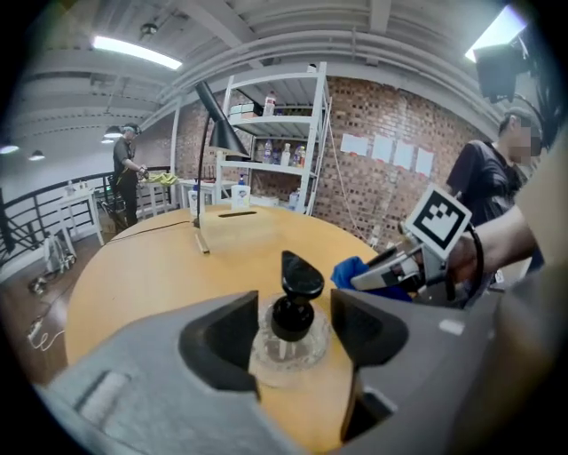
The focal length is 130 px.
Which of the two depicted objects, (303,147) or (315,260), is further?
(303,147)

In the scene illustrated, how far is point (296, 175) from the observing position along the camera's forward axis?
1562 mm

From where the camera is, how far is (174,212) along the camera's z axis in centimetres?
51.1

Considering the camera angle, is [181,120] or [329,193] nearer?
[329,193]

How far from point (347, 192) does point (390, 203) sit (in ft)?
1.725

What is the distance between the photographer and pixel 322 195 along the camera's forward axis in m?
1.543

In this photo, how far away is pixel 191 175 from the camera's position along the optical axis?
7.076 feet

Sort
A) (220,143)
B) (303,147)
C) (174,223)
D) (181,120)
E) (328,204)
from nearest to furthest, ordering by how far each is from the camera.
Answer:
(220,143) → (174,223) → (303,147) → (328,204) → (181,120)

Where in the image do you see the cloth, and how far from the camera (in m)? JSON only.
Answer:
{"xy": [351, 270], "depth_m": 0.203}

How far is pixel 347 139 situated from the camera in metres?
1.264

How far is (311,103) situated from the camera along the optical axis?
46.72 inches

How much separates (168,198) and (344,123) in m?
3.435

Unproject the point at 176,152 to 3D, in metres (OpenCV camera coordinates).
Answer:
(-2.420, -1.570, 2.142)

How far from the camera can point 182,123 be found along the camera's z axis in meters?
1.892

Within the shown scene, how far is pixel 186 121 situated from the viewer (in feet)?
6.081

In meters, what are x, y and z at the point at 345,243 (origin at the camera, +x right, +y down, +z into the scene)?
(0.227, 0.070, 0.516)

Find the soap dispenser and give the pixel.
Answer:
[288, 331]

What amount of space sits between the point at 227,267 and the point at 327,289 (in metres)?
0.233

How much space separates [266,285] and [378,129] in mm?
1772
